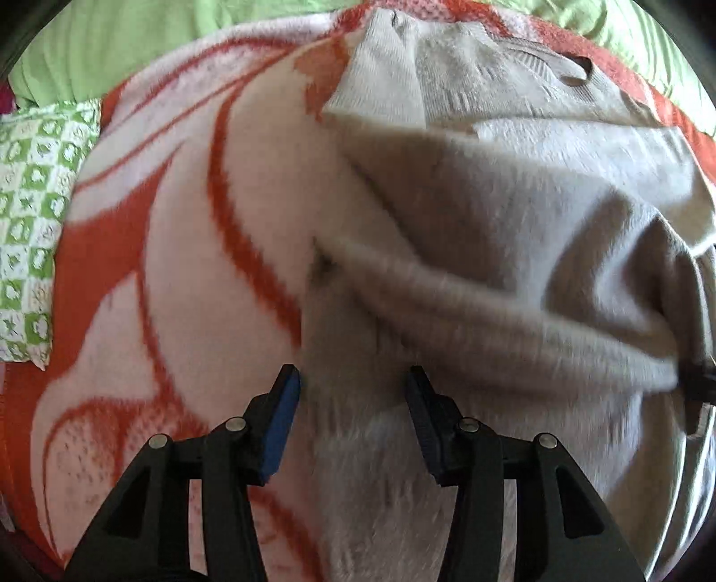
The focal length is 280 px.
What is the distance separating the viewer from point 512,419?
0.333 ft

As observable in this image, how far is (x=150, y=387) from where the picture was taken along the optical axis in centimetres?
13.3

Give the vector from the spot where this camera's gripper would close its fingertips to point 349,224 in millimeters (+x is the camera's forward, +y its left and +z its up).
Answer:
(1, 1, 72)

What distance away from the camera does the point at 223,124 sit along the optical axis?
0.16 meters

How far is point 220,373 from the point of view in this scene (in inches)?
5.18

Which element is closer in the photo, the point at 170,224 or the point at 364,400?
the point at 364,400

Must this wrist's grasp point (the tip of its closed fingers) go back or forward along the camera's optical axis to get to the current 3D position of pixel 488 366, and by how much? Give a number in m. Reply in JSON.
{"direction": "back", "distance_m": 0.030}

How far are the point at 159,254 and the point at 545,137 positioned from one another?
0.27 metres

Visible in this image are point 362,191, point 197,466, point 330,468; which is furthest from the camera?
point 362,191

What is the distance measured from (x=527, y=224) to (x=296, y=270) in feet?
0.36

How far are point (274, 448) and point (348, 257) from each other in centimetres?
8.1

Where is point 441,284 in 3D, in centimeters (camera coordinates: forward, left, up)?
(10.0, -3.3, 0.6)

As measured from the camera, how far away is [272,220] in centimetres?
14.5

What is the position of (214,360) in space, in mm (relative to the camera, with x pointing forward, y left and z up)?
(134, 75, -32)

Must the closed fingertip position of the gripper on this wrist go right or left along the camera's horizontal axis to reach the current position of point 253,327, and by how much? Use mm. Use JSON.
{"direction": "left", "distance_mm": 51}

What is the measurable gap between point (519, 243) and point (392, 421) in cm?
9.1

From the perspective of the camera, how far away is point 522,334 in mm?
91

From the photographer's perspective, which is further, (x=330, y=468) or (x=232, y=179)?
(x=232, y=179)

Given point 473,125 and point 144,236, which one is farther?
point 144,236

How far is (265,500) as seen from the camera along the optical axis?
109 mm

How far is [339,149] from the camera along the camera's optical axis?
5.69 inches

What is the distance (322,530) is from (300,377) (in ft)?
0.27

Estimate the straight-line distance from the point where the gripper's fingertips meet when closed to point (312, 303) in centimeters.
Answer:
3.8

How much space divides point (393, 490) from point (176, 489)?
89 mm

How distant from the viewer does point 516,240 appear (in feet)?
0.31

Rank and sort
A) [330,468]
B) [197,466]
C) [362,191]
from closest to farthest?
[197,466] → [330,468] → [362,191]

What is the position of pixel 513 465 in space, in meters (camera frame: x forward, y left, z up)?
(0.060, -0.048, -0.048)
